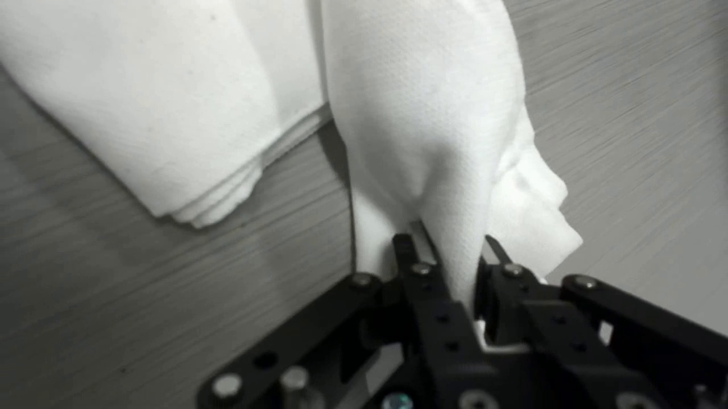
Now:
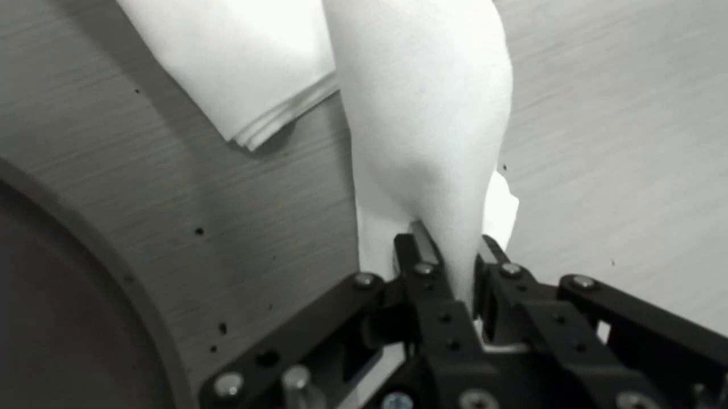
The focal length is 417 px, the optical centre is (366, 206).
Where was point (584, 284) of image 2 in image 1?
on the gripper
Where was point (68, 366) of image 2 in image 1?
out of view
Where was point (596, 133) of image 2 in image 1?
[575, 172]
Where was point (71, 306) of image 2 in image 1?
out of view
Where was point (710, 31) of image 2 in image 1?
[655, 68]
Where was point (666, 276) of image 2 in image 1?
hidden
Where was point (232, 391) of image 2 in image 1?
on the gripper
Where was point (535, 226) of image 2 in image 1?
hidden
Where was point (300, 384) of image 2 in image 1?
on the gripper
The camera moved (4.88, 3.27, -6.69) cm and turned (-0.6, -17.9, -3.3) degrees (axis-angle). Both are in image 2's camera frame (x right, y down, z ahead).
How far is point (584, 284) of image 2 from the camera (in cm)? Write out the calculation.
Same point in image 1: it moves with the camera, so can't triangulate
Depth ~ 12.1 cm
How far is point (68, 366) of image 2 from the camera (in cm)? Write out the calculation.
Same point in image 1: out of view, so can't triangulate
Depth ~ 22.2 cm
